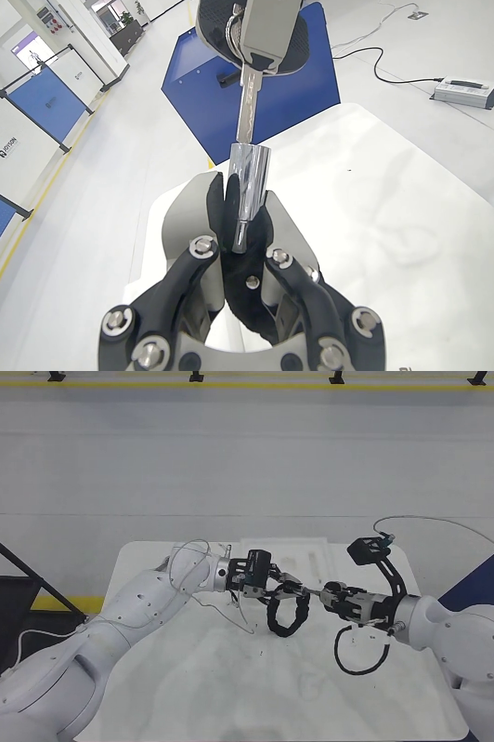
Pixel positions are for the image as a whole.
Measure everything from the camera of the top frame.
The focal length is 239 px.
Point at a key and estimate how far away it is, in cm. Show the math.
Position in the image: (248, 104)
Opposite edges: (245, 143), (252, 69)
Size in the image = √((252 − 245)² + (143 − 69)²) = 74 px
True size ≈ 3.5 cm
Distance = focal length × true size ÷ size in the image = 239 × 3.5 ÷ 74 = 11.3 cm
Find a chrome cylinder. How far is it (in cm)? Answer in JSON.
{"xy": [250, 178], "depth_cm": 10.8}
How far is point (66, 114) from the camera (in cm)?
404.8
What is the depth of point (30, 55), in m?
4.337
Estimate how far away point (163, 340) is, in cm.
6.1
